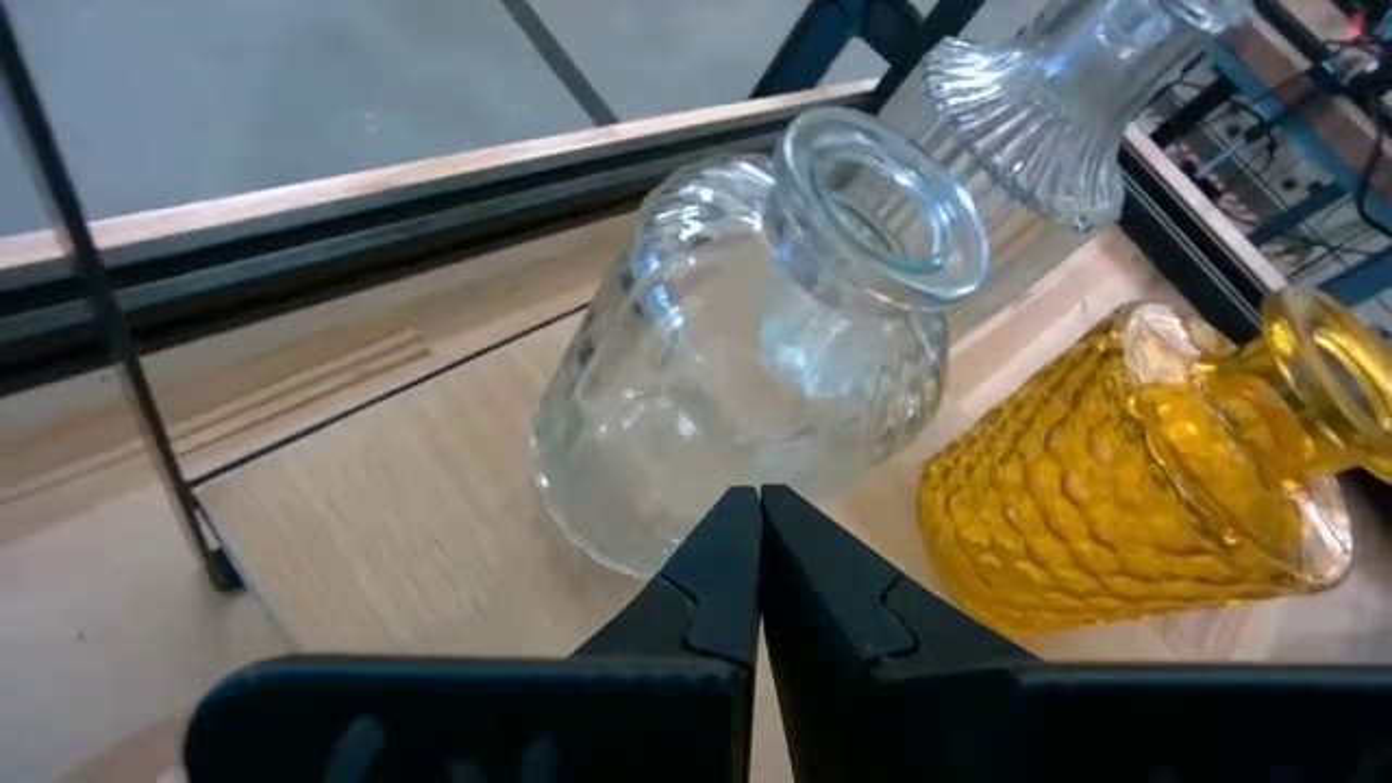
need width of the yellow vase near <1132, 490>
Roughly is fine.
9 centimeters
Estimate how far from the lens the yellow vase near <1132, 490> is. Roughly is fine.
15 centimeters
